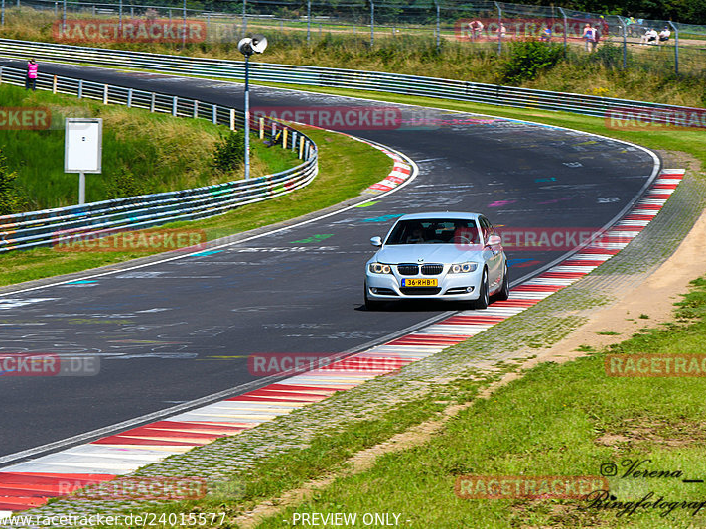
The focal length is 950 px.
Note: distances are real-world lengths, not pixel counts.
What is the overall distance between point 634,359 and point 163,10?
63.0 meters

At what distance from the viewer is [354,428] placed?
809 cm

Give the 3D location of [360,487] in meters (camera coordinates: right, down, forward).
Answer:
(0.05, 1.47, 6.24)

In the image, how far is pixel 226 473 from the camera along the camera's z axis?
6689 millimetres

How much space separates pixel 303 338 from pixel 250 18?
55.6m

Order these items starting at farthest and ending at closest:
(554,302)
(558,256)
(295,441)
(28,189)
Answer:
1. (28,189)
2. (558,256)
3. (554,302)
4. (295,441)

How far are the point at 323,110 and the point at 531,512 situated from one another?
159ft

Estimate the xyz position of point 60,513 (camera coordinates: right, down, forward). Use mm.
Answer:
(-1795, 1527, 5804)

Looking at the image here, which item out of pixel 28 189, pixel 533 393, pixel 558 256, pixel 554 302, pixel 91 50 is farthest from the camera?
pixel 91 50

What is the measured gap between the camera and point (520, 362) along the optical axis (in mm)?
11092

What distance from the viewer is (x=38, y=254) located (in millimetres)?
24227

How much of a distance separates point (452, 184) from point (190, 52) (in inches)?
1594

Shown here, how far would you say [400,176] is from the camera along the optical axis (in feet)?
120

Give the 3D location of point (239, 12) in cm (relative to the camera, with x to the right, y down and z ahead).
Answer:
(-776, -1729, 6501)

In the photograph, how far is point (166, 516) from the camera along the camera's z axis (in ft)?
18.6

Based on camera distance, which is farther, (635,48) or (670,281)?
(635,48)

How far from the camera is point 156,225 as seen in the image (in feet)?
93.6

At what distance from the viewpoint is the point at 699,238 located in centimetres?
2215

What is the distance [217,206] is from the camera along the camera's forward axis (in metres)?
31.5

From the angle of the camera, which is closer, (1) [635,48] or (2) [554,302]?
(2) [554,302]

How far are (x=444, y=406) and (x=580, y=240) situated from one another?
15167 millimetres

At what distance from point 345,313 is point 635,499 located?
967 cm

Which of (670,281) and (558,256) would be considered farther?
(558,256)
